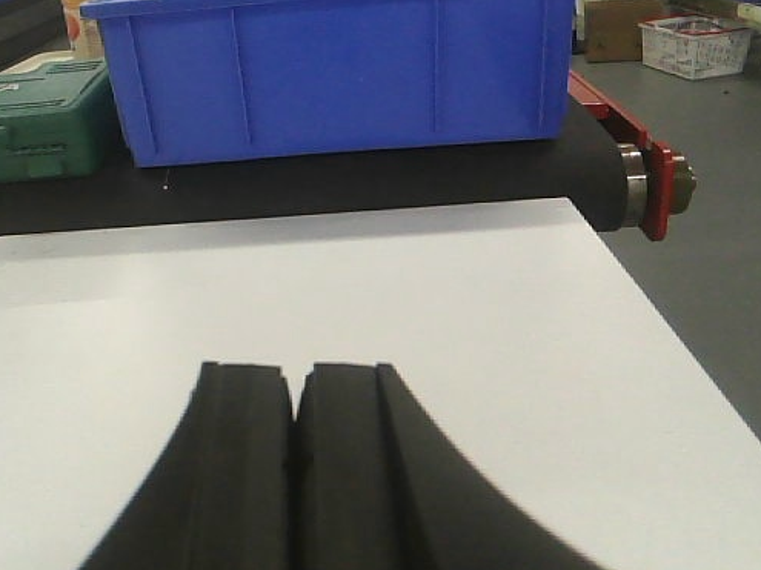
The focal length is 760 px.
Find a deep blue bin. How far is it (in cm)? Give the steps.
Position in the image: (429, 43)
Edge pixels: (109, 67), (571, 33)
Size in the image = √((571 - 109)² + (67 - 33)²) = 463 px
Real size ≈ 44.0 cm
Distance from the camera = focal length · real size / size in the image = 760 · 44.0 / 463 = 72.2 cm
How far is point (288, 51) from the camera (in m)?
0.728
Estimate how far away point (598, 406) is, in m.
0.446
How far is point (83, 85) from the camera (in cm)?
85.2
